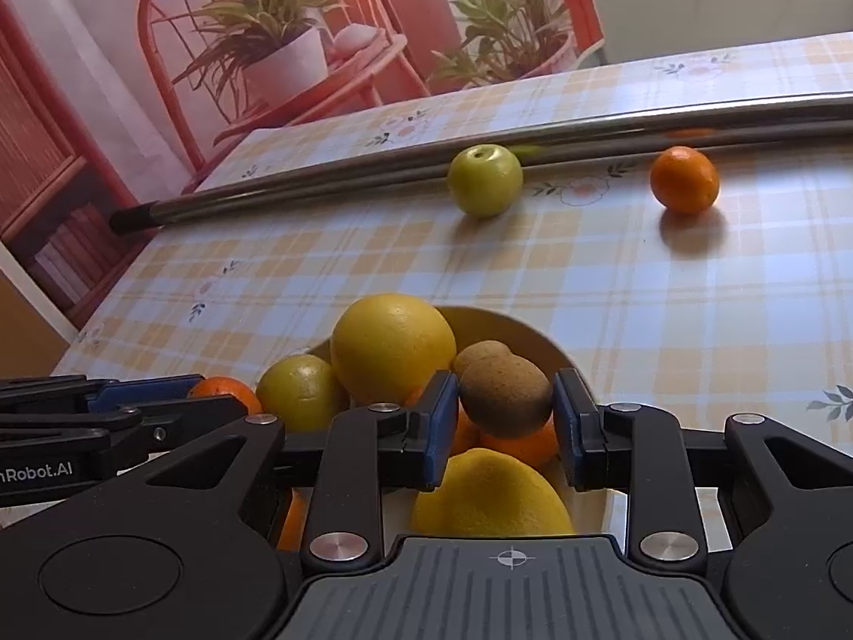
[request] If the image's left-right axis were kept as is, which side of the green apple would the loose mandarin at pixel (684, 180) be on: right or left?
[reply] right
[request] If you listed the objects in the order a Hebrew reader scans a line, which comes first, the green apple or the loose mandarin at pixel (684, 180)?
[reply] the loose mandarin
